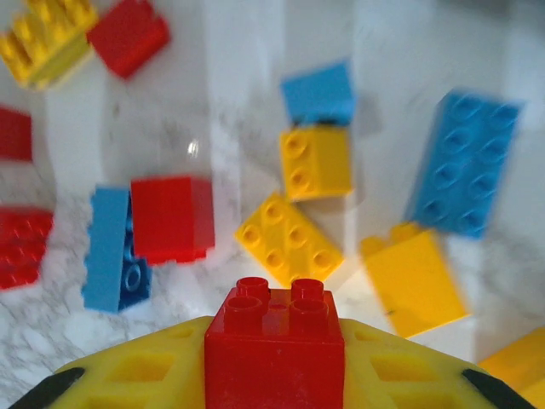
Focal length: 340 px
(1) If the red cube at column 275, row 342 and the smooth yellow block at column 407, row 268 were packed into a tray keeping their left-to-right order from the photo, which end would the smooth yellow block at column 407, row 268 go in, right or left?
Solution: right
(2) A laser rangefinder at the camera fires one pulse that strikes both the smooth yellow block at column 407, row 268 and the red cube at column 275, row 342. Does the reflection off the smooth yellow block at column 407, row 268 come back later?
Solution: yes
(3) If the rule is 'grab the red cube at column 275, row 342 unless it is farther from the camera than the smooth yellow block at column 407, row 268', should the red cube at column 275, row 342 be grabbed?
Solution: yes
